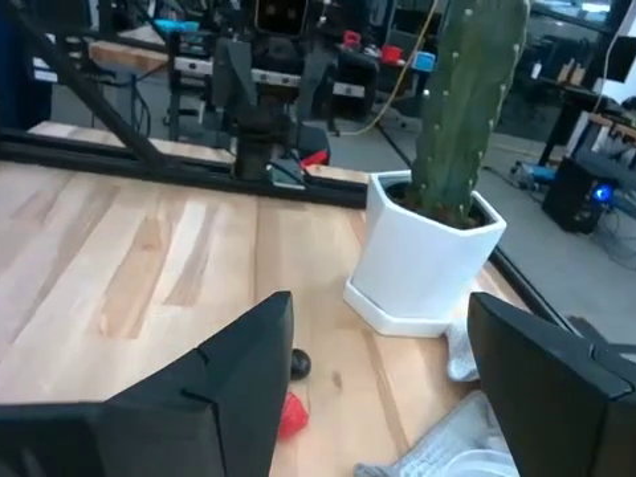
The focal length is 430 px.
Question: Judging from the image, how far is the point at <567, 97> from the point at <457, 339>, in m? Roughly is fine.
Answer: 4.31

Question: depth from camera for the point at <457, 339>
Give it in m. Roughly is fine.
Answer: 0.42

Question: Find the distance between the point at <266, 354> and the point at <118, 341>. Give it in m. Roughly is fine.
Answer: 0.34

